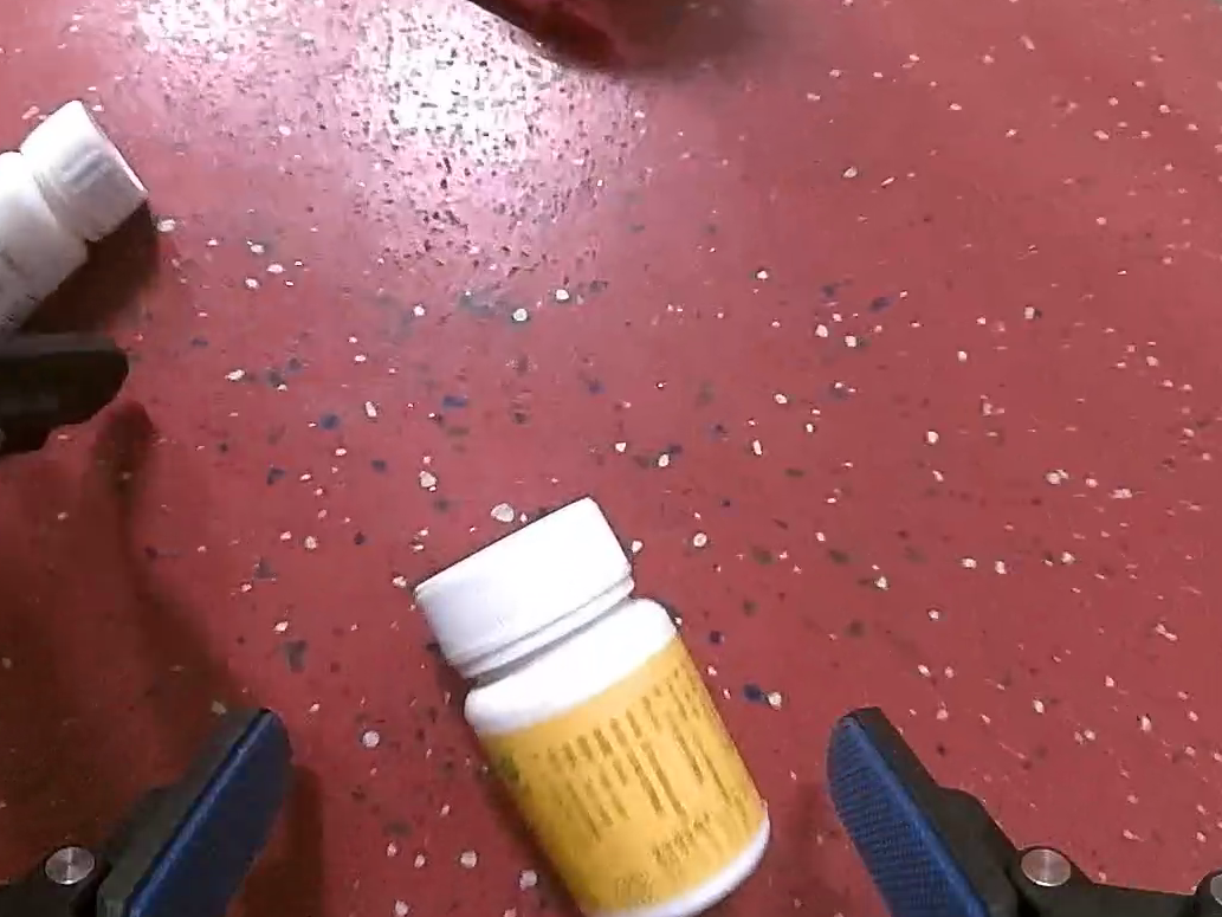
distance from camera to the yellow-labelled bottle - 10.3 cm.
the yellow-labelled bottle breadth - 3.5 cm.
